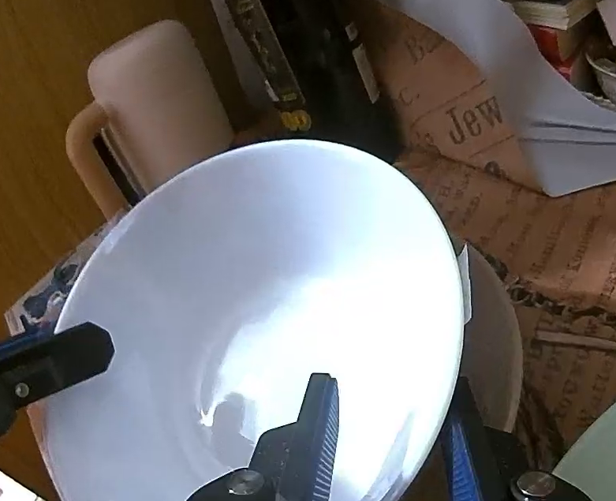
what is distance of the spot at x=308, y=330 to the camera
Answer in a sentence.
The depth is 17.3 centimeters.
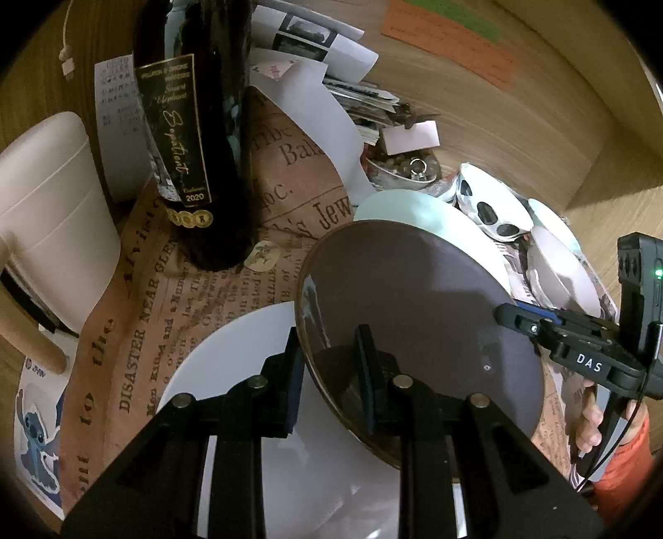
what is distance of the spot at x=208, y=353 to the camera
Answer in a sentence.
The depth is 12.3 centimeters.
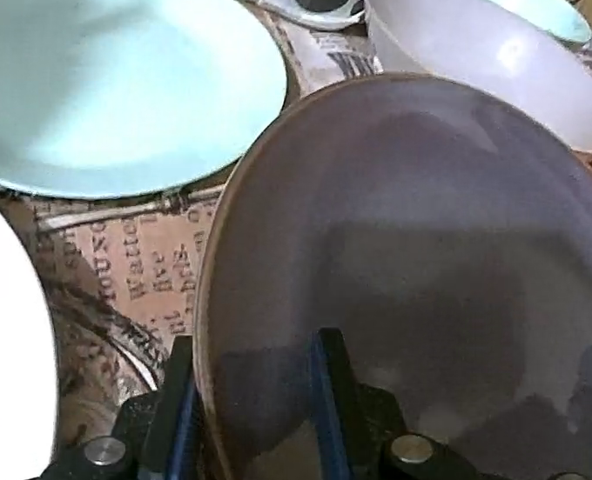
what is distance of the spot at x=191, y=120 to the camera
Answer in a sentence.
The depth is 23.1 centimeters.
